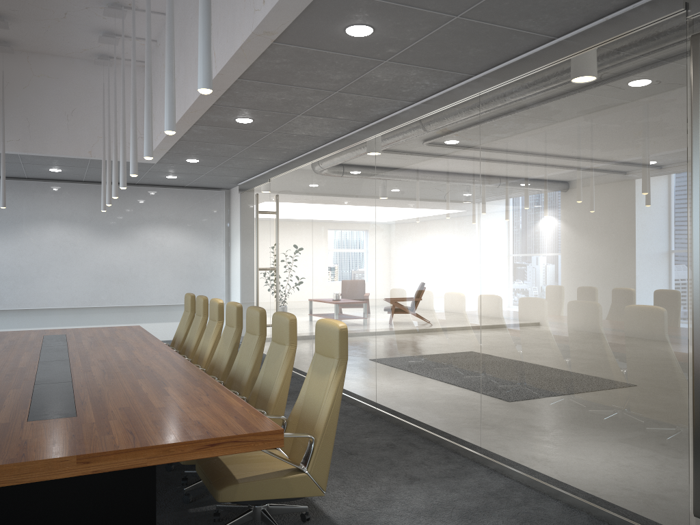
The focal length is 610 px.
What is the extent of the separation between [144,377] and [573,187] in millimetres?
3650

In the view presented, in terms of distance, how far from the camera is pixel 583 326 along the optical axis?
4404 millimetres

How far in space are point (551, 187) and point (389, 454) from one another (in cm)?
287

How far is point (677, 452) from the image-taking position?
3737mm

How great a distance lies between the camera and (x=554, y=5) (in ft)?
13.1

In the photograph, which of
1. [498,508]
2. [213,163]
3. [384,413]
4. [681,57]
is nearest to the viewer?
[681,57]

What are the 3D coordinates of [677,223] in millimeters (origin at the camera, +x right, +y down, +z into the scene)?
(2017, -242, 3738)

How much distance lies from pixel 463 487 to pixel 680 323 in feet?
7.13

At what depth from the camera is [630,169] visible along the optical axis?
4041 millimetres

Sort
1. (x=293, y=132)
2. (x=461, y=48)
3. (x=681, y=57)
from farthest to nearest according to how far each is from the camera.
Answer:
(x=293, y=132)
(x=461, y=48)
(x=681, y=57)

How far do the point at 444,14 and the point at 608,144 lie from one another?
1440mm

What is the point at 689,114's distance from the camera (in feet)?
12.2

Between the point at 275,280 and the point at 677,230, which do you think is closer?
the point at 677,230

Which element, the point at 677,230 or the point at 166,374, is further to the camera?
the point at 166,374

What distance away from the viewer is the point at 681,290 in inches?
146

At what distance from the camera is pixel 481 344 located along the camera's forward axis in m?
5.46

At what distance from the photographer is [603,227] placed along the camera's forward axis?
13.9 ft

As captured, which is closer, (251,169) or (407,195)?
(407,195)

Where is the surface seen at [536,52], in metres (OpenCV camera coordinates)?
(1.47, -1.66, 4.80)

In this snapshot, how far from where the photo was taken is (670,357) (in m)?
3.78

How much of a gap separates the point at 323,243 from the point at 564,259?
181 inches

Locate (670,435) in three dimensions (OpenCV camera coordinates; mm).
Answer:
(1998, 1077, 3781)

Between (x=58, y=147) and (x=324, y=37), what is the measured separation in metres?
6.32
